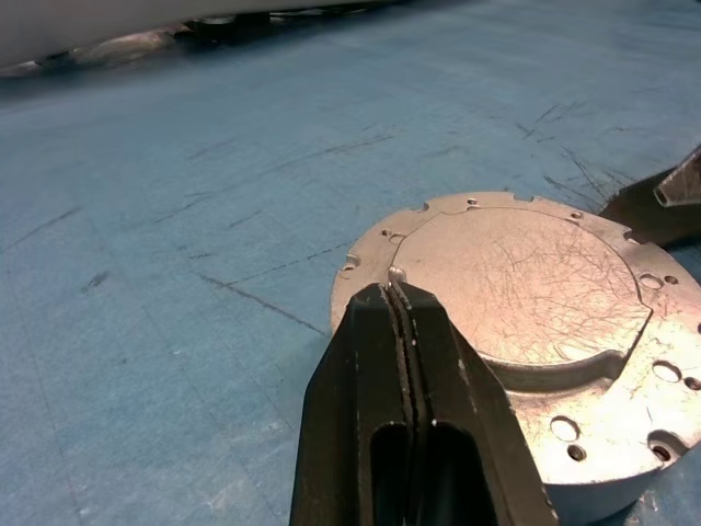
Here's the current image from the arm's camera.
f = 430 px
Estimate the distance between the camera and the spot at <187, 504>. -> 11.1 cm
Estimate the distance between the camera and the spot at <650, 478>. -> 8.7 cm
Estimate the distance between the camera and the spot at <549, 163>. -> 25.4 cm
